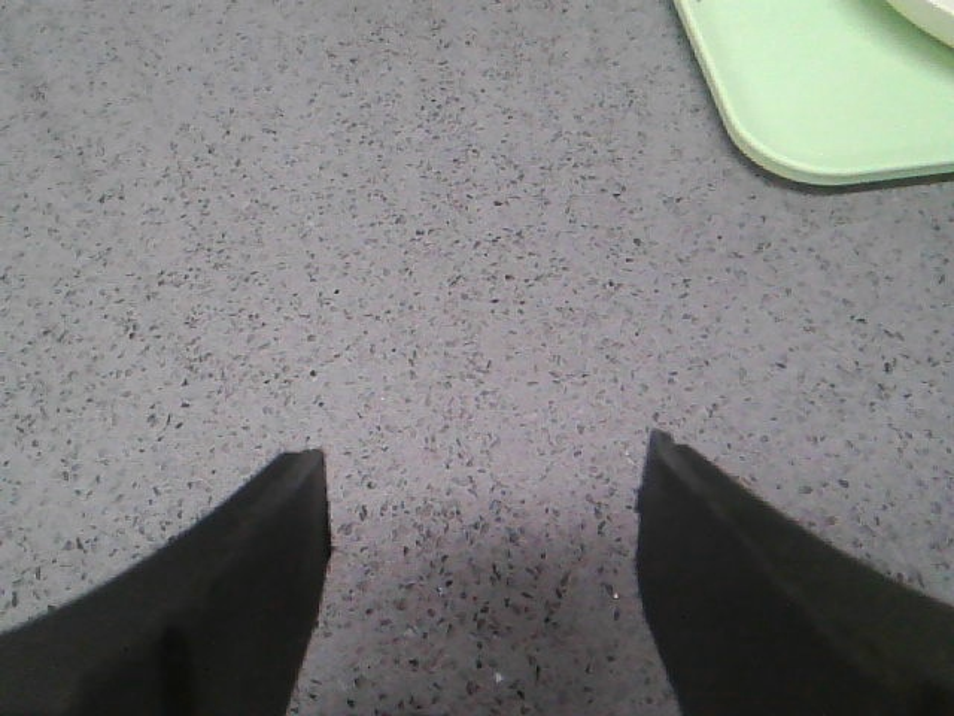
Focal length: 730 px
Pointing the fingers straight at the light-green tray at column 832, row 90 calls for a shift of 14.7cm right and 5.7cm up.
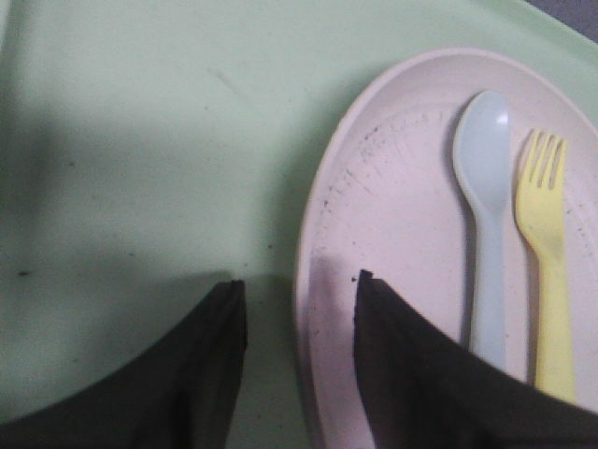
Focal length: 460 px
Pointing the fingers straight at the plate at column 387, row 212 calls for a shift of 3.2cm right and 1.3cm up.
